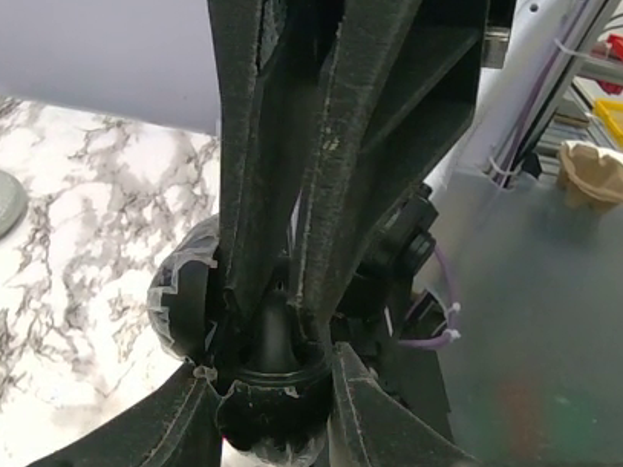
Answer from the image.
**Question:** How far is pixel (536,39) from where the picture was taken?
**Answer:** approx. 44.5cm

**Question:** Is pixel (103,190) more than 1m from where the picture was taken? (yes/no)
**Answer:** no

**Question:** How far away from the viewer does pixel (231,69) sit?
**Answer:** approx. 11.8cm

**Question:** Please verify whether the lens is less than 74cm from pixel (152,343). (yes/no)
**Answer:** yes

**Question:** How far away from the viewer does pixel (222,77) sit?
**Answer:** approx. 11.9cm

